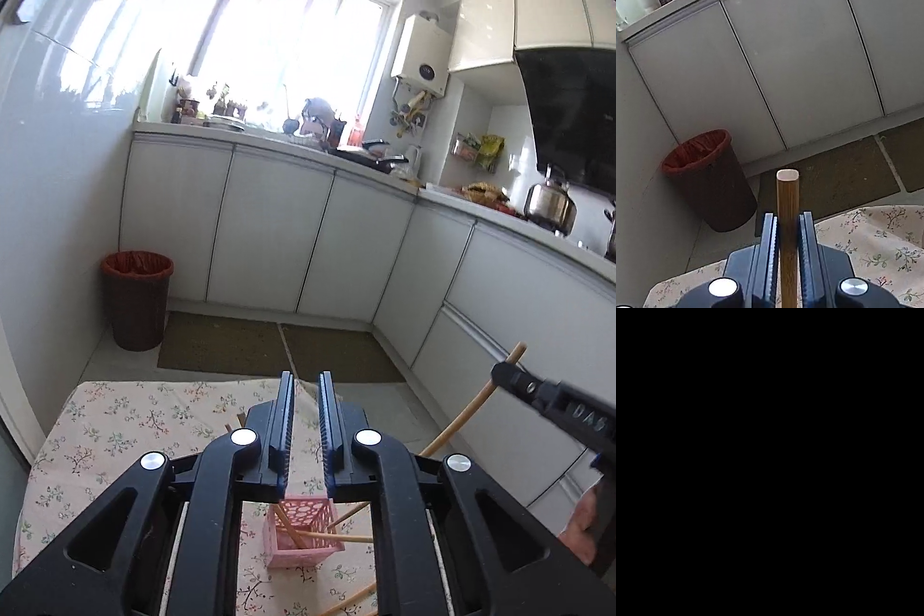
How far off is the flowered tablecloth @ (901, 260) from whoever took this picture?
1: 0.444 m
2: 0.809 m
1

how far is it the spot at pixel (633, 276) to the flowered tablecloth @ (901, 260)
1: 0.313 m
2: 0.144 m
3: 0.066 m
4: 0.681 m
4

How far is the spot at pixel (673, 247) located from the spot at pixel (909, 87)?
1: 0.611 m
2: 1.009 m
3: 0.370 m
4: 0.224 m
2

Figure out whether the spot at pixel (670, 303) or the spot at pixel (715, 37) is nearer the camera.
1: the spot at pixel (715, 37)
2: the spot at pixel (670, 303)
2

